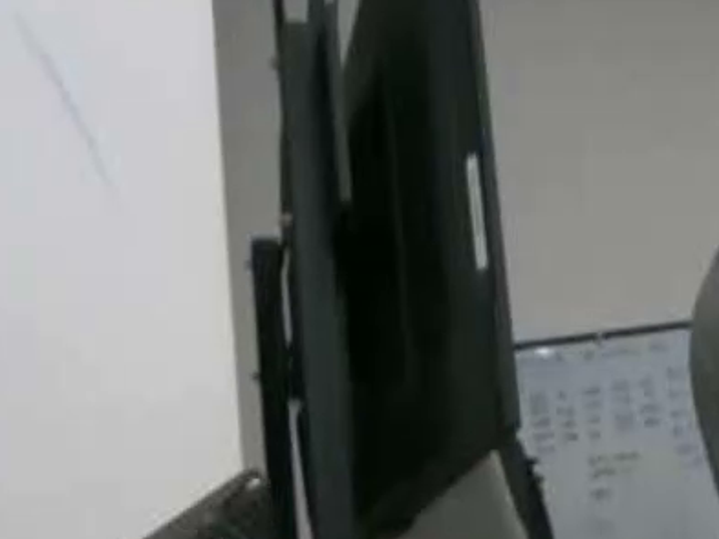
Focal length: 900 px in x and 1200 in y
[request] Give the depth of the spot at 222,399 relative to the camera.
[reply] 78.2 cm
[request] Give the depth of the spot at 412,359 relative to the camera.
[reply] 89.6 cm
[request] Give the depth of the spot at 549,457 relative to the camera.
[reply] 271.7 cm
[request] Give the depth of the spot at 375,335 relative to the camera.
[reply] 101.3 cm
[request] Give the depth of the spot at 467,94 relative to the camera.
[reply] 82.9 cm
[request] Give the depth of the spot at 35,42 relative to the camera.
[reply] 83.7 cm
